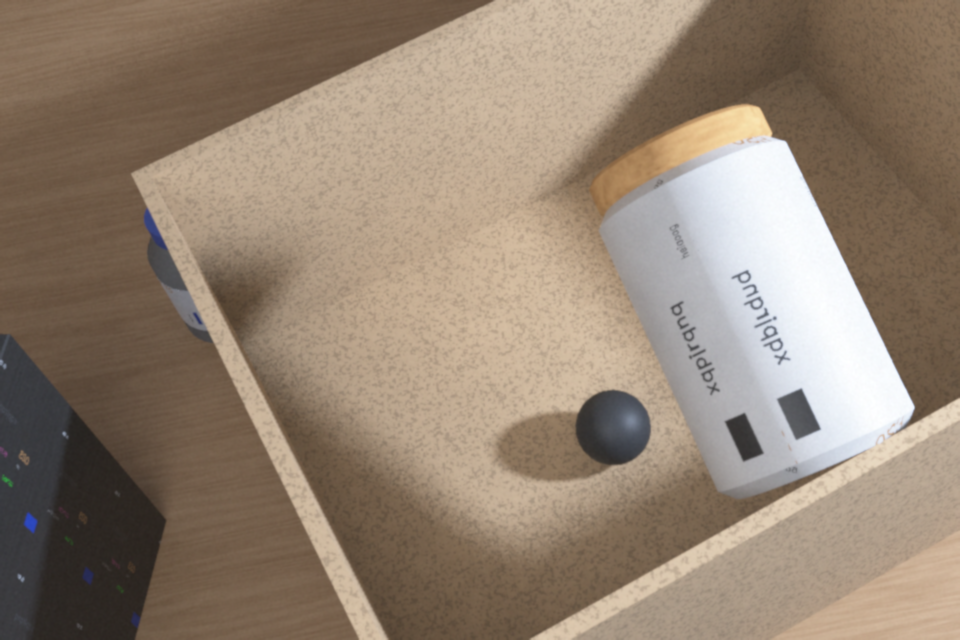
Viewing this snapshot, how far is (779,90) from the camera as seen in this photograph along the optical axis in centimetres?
81.9

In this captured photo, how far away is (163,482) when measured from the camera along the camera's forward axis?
732mm

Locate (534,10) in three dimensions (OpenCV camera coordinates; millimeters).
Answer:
(28, -157, 666)

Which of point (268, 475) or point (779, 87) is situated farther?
point (779, 87)

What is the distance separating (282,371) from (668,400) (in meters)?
0.220

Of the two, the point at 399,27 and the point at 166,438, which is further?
the point at 399,27

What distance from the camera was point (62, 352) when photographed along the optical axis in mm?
784

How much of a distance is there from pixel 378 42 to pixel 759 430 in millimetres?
469

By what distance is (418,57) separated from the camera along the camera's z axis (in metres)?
0.651

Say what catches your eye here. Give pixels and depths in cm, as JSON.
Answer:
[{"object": "ball", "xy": [613, 427], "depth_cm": 67.3}]

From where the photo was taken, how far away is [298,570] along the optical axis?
697 mm

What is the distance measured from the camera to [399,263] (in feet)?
2.551

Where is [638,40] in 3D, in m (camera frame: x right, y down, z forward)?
(0.087, -0.154, 0.725)

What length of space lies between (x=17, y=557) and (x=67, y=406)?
0.073 metres

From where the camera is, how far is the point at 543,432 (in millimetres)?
718

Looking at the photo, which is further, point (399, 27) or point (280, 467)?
point (399, 27)

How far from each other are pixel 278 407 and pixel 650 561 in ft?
0.742

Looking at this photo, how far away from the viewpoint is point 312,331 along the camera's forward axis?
0.768 metres
